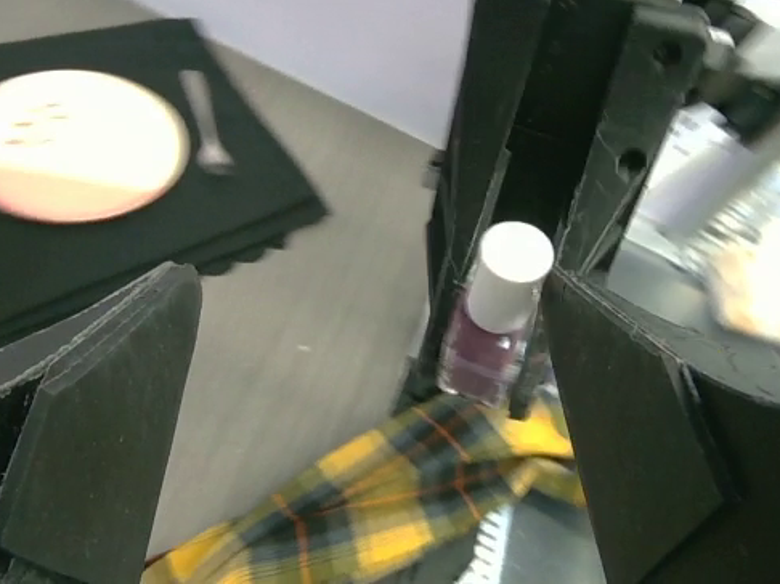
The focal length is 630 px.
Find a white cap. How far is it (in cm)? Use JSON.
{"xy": [517, 254], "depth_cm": 14.5}
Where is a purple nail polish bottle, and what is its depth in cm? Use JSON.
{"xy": [482, 352], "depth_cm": 16.7}
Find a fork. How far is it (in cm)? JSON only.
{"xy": [214, 158], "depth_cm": 68.9}
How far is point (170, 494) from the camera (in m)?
0.474
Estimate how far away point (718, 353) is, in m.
0.089
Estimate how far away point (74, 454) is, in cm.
8.6
